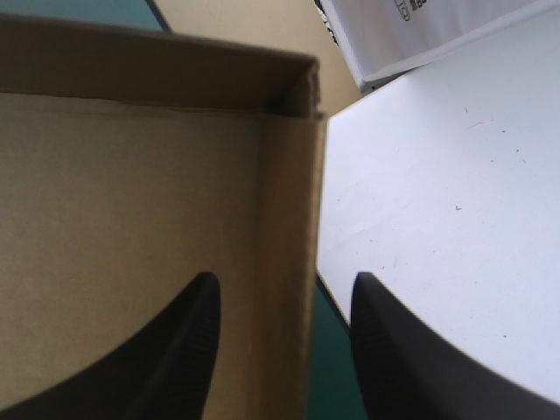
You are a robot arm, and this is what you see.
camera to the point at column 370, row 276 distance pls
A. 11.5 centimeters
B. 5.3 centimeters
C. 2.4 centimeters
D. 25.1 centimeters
A
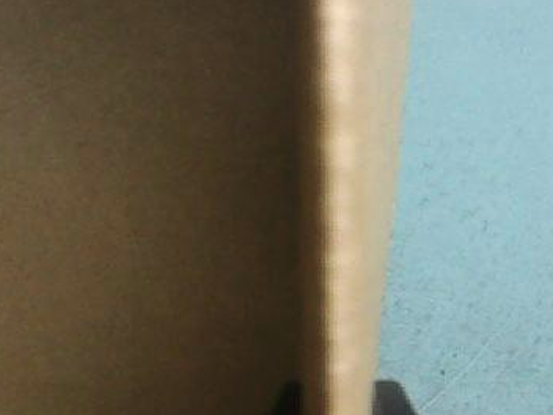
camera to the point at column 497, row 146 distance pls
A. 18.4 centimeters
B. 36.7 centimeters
B
